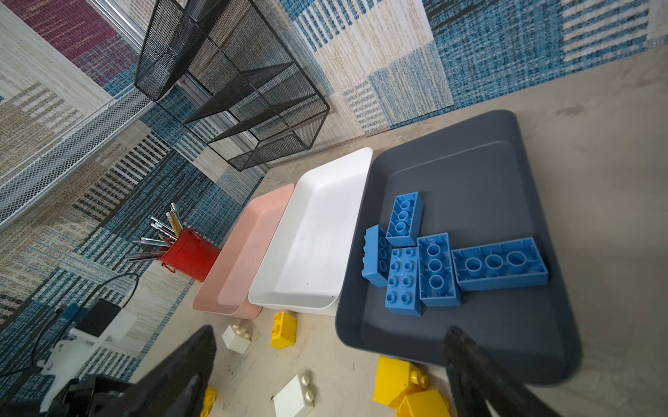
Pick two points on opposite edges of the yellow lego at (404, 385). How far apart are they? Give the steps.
Actual span ≈ 3.9 cm
Edge pixels: (376, 380), (423, 389)
Apparent span = √((423 − 376)² + (389 − 380)²) = 48 px
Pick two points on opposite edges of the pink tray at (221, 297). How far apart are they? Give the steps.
Actual span ≈ 26.9 cm
Edge pixels: (225, 314), (256, 197)
Apparent span = √((256 − 225)² + (314 − 197)²) = 121 px
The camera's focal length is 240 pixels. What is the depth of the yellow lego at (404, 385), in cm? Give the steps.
Depth = focal length × actual span ÷ apparent span = 240 × 3.9 ÷ 48 = 19.5 cm
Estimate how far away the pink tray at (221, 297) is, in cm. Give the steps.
Depth = focal length × actual span ÷ apparent span = 240 × 26.9 ÷ 121 = 53.4 cm
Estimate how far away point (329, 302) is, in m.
0.315
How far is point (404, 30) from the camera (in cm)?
37.5
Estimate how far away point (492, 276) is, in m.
0.204
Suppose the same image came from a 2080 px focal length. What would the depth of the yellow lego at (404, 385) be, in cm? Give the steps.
Depth = focal length × actual span ÷ apparent span = 2080 × 3.9 ÷ 48 = 169.0 cm
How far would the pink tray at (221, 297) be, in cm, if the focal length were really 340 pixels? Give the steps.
Depth = focal length × actual span ÷ apparent span = 340 × 26.9 ÷ 121 = 75.6 cm
